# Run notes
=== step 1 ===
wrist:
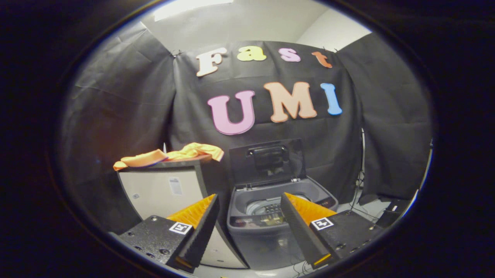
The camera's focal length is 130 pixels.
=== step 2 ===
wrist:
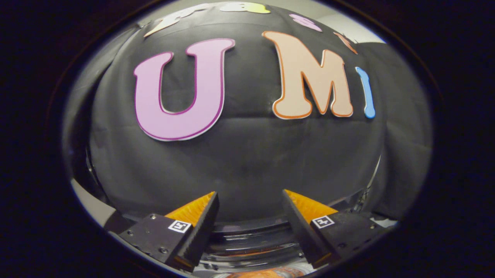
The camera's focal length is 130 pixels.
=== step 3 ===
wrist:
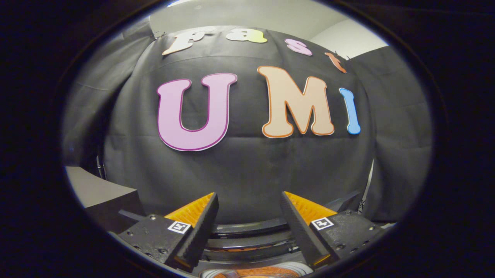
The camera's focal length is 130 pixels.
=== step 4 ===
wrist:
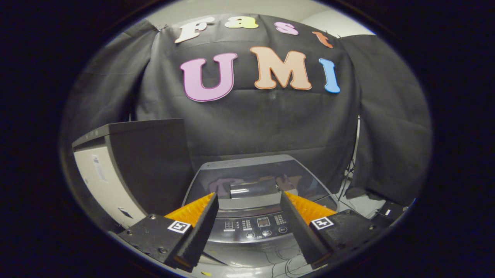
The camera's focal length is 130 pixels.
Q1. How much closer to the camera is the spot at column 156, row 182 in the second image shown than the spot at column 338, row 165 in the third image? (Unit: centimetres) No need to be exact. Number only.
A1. 11

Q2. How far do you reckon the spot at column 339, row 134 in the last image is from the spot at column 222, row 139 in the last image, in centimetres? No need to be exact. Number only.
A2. 51

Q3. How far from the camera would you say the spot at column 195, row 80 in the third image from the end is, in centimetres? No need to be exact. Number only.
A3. 25

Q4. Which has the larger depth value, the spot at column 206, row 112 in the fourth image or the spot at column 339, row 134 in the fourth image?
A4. spot at column 339, row 134 in the fourth image

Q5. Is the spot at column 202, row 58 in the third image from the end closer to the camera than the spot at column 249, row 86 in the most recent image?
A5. Yes.

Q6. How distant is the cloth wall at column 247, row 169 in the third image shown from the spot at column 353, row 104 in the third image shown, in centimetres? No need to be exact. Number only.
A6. 62

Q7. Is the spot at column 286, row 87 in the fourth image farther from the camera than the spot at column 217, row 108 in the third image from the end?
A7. Yes.

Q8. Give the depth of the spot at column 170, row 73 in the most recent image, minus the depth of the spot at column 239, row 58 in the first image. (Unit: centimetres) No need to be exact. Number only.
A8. -46

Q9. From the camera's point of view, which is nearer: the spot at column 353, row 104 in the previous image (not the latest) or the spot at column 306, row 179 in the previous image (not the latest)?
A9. spot at column 306, row 179 in the previous image (not the latest)

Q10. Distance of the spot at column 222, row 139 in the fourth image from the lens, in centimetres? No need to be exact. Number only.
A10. 42

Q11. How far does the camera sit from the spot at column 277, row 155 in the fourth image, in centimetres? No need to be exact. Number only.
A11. 46

